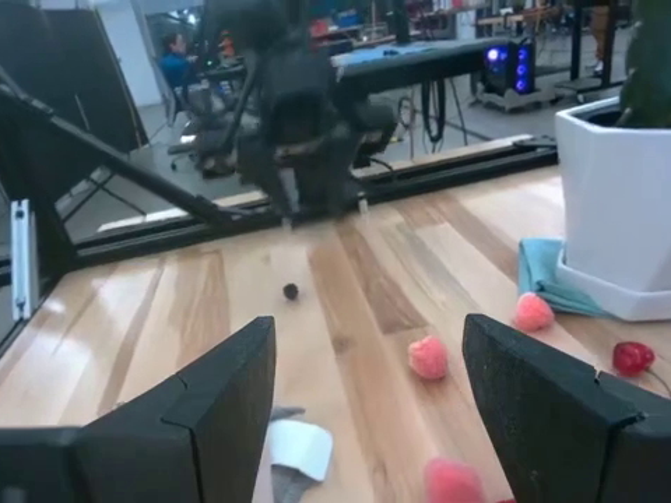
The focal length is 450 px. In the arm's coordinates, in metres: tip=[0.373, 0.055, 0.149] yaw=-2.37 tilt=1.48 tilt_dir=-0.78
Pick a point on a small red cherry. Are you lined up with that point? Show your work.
Small red cherry: at (631, 355)
Going straight down, the gripper lands: below the picture
Gap right in the picture ≈ 0.168 m
Gap up in the picture ≈ 0.145 m
Picture right, in the arm's axes = (cos(yaw), sin(yaw)) = (cos(-2.37), sin(-2.37)) = (-0.717, -0.697)
Picture up, in the arm's axes = (-sin(yaw), cos(yaw)) = (0.697, -0.717)
Move = gap right × picture right + gap up × picture up = 0.168 × (-0.717, -0.697) + 0.145 × (0.697, -0.717) = (-0.019, -0.221) m
New position = tip + move = (0.373, 0.055) + (-0.019, -0.221) = (0.354, -0.166) m
Length of the move = √((-0.019)² + (-0.221)²) = 0.222 m
Lined up (within 0.02 m)? 0.222 ≥ 0.02, so no
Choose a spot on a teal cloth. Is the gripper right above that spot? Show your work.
Teal cloth: at (538, 250)
Going straight down, the gripper lands: below the picture
Gap right in the picture ≈ 0.166 m
Gap up in the picture ≈ 0.289 m
Picture right, in the arm's axes = (cos(yaw), sin(yaw)) = (cos(-2.37), sin(-2.37)) = (-0.717, -0.697)
Picture up, in the arm's axes = (-sin(yaw), cos(yaw)) = (0.697, -0.717)
Move = gap right × picture right + gap up × picture up = 0.166 × (-0.717, -0.697) + 0.289 × (0.697, -0.717) = (0.082, -0.323) m
New position = tip + move = (0.373, 0.055) + (0.082, -0.323) = (0.455, -0.268) m
Length of the move = √(0.082² + (-0.323)²) = 0.333 m
Lined up (within 0.02 m)? 0.333 ≥ 0.02, so no
